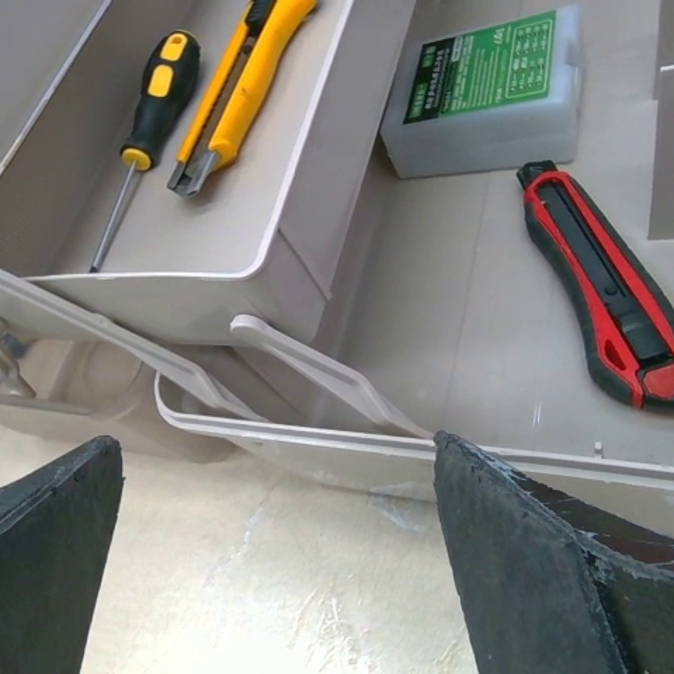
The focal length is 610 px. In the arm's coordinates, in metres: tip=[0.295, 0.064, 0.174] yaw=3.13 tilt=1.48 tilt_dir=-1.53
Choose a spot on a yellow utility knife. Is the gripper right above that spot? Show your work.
Yellow utility knife: pixel (235, 94)
Where the gripper would land: (449, 605)
Error right in the picture ~ -0.024 m
Error up in the picture ~ 0.187 m
Picture right, in the arm's axes = (cos(yaw), sin(yaw)) = (cos(3.13), sin(3.13)) = (-1.000, 0.012)
Picture up, in the arm's axes = (-sin(yaw), cos(yaw)) = (-0.012, -1.000)
Move = error right * picture right + error up * picture up = -0.024 * (-1.000, 0.012) + 0.187 * (-0.012, -1.000) = (0.022, -0.187) m
Goal = tip + move = (0.295, 0.064) + (0.022, -0.187) = (0.317, -0.123) m
Length of the move = sqrt(0.022**2 + (-0.187)**2) = 0.188 m
Lined up (within 0.02 m)? 0.188 >= 0.02, so no
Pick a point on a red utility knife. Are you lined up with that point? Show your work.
Red utility knife: pixel (645, 371)
Where the gripper would land: (449, 605)
Error right in the picture ~ 0.102 m
Error up in the picture ~ 0.075 m
Picture right, in the arm's axes = (cos(yaw), sin(yaw)) = (cos(3.13), sin(3.13)) = (-1.000, 0.012)
Picture up, in the arm's axes = (-sin(yaw), cos(yaw)) = (-0.012, -1.000)
Move = error right * picture right + error up * picture up = 0.102 * (-1.000, 0.012) + 0.075 * (-0.012, -1.000) = (-0.103, -0.074) m
Goal = tip + move = (0.295, 0.064) + (-0.103, -0.074) = (0.192, -0.010) m
Length of the move = sqrt((-0.103)**2 + (-0.074)**2) = 0.127 m
Lined up (within 0.02 m)? 0.127 >= 0.02, so no
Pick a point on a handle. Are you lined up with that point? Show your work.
Handle: pixel (173, 63)
Where the gripper would land: (449, 605)
Error right in the picture ~ -0.058 m
Error up in the picture ~ 0.229 m
Picture right, in the arm's axes = (cos(yaw), sin(yaw)) = (cos(3.13), sin(3.13)) = (-1.000, 0.012)
Picture up, in the arm's axes = (-sin(yaw), cos(yaw)) = (-0.012, -1.000)
Move = error right * picture right + error up * picture up = -0.058 * (-1.000, 0.012) + 0.229 * (-0.012, -1.000) = (0.055, -0.230) m
Goal = tip + move = (0.295, 0.064) + (0.055, -0.230) = (0.350, -0.166) m
Length of the move = sqrt(0.055**2 + (-0.230)**2) = 0.236 m
Lined up (within 0.02 m)? 0.236 >= 0.02, so no
